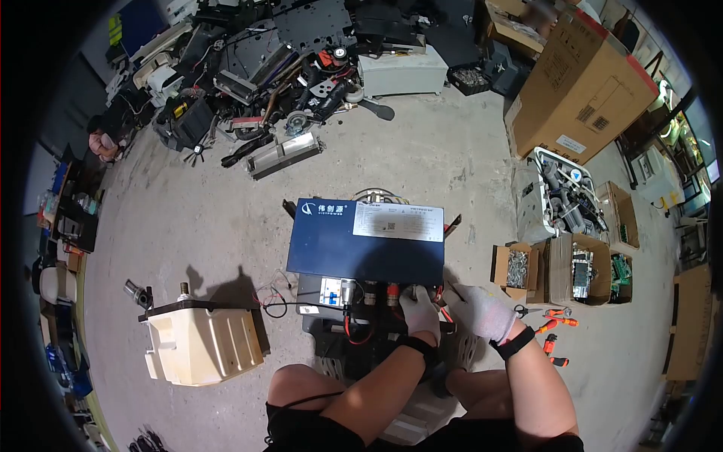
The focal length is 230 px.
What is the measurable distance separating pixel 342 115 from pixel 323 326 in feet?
3.114

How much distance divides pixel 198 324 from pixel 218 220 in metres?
0.644

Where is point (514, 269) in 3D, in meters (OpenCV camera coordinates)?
(0.555, 0.113, 0.802)

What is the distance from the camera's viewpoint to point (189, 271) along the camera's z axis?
85.0 centimetres

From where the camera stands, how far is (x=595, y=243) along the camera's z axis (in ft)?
1.907

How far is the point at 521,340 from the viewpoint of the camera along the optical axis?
0.899 ft

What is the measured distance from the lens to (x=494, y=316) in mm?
309

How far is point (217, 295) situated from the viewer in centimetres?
81.3

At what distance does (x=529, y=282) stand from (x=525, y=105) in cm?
77.4

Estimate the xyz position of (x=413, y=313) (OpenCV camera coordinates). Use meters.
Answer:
(0.075, 0.143, 0.440)

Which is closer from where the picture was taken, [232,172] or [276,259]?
[276,259]

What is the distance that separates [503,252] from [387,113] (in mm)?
834

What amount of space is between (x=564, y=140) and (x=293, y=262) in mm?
1059

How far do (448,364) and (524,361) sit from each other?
507 mm

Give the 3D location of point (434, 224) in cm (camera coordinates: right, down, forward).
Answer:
(13.3, -3.8, 50.8)

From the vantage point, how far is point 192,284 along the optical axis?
2.756 feet

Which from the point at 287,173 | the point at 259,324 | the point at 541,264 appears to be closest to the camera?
the point at 541,264

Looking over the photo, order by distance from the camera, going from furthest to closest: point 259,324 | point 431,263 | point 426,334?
point 259,324
point 431,263
point 426,334

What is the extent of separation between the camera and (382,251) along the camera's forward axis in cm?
50.1

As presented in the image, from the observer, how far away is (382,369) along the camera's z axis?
352 millimetres

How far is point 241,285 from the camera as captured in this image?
2.761 feet

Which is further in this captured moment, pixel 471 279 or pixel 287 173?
pixel 287 173

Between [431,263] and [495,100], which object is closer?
[431,263]
